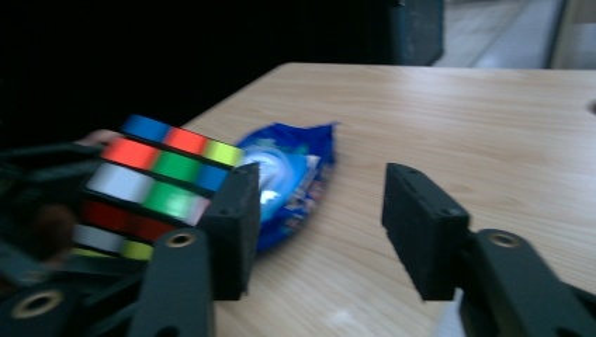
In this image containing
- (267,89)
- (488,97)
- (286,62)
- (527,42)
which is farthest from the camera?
(527,42)

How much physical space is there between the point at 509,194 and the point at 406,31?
153.1 cm

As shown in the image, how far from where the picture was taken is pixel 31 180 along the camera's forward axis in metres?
0.167

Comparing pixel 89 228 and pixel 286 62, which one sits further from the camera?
pixel 286 62

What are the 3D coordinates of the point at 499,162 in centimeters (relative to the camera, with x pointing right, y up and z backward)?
(18.9, 0.6, -28.2)

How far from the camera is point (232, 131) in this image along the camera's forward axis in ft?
1.599

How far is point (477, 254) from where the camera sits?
0.065 meters

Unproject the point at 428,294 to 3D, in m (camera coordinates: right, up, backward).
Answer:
(0.032, -0.031, -0.075)

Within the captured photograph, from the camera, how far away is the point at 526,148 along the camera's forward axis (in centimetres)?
28.8

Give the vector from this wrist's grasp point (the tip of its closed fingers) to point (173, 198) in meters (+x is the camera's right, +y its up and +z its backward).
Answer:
(-0.066, -0.007, -0.028)

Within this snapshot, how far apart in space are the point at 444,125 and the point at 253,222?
32.6cm

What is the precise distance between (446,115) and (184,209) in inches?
13.02

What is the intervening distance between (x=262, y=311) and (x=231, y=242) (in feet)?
0.595

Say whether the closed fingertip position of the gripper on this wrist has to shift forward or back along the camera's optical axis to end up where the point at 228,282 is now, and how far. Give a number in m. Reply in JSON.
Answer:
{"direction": "back", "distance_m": 0.035}

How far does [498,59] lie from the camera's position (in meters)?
1.778

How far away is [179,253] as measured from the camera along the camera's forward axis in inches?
2.48

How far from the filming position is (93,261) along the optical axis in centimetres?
13.4

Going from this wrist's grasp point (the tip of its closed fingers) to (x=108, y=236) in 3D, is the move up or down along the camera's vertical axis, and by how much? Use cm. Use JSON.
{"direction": "down", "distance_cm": 2.4}

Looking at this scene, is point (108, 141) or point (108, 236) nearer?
point (108, 236)

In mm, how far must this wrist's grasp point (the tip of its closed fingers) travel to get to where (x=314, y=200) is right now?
173

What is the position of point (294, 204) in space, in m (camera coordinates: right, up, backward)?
(-0.002, -0.032, -0.271)

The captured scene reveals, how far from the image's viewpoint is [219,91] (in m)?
1.210

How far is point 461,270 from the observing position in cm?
7.0

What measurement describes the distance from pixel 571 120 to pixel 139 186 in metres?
0.383

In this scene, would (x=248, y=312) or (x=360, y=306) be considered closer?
(x=360, y=306)

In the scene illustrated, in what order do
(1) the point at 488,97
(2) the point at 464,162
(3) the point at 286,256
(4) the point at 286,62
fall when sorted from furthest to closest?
(4) the point at 286,62 → (1) the point at 488,97 → (2) the point at 464,162 → (3) the point at 286,256

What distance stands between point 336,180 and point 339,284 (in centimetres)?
12.1
